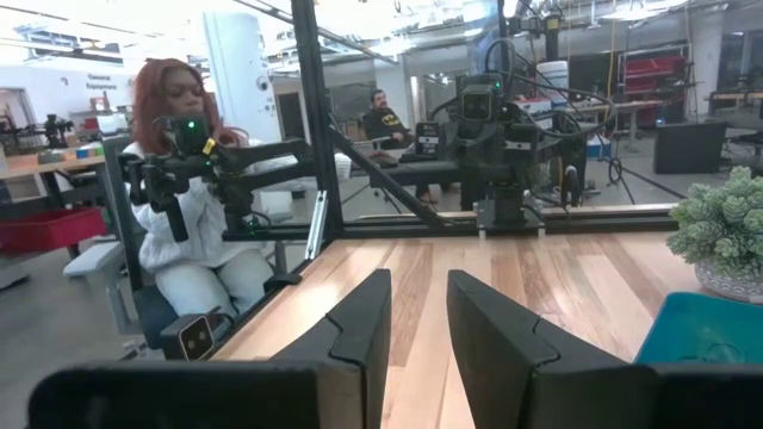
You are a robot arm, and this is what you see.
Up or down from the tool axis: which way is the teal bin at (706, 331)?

down

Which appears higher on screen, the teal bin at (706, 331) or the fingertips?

the fingertips

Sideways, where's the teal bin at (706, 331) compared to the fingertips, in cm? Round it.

27 to the right

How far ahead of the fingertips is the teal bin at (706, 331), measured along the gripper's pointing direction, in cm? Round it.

18

